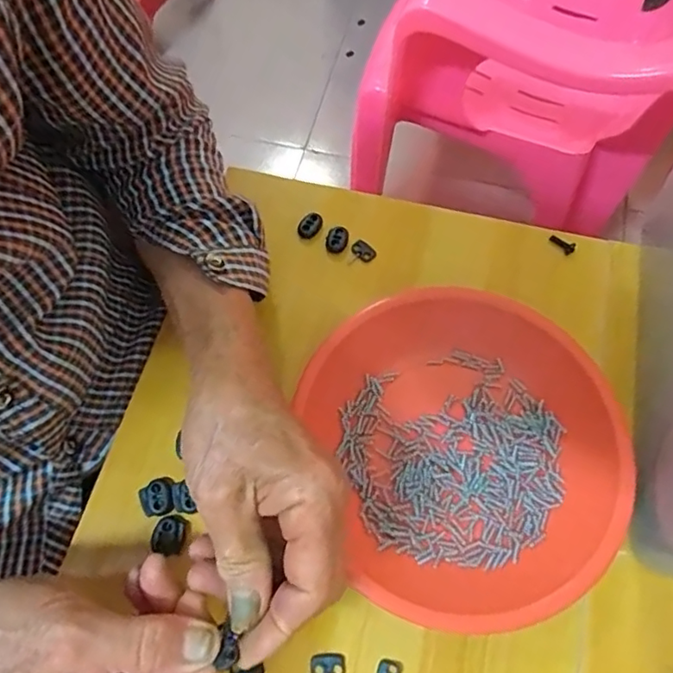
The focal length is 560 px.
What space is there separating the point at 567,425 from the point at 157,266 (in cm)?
27.3

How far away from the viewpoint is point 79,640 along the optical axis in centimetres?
23.1

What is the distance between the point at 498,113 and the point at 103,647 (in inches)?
28.11

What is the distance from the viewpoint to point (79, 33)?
253 millimetres

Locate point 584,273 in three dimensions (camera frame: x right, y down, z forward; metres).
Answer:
(0.179, -0.046, 0.410)

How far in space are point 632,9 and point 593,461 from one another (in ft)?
2.285

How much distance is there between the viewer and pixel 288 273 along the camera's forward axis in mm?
406

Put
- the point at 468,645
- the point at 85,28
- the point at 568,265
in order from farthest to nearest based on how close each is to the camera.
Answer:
the point at 568,265
the point at 468,645
the point at 85,28

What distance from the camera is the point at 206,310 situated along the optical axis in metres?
0.300

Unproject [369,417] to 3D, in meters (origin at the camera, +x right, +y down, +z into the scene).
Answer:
(0.021, 0.051, 0.364)

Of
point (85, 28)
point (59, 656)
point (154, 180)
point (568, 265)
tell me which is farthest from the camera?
point (568, 265)

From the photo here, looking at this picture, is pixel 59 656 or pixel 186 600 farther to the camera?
pixel 186 600

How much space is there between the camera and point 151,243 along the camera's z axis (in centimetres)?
34.8

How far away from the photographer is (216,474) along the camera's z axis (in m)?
0.250

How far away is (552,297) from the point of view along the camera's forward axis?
0.412 m

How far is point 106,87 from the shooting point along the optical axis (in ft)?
0.929

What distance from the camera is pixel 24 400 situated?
1.020 ft

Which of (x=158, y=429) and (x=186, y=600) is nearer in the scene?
(x=186, y=600)

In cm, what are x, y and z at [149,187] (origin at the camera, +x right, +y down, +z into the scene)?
(-11.8, -9.5, 35.1)

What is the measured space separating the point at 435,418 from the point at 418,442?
0.75 inches

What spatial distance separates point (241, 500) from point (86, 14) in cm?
23.3

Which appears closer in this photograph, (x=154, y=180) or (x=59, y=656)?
(x=59, y=656)

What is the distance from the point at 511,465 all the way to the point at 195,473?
0.195 m
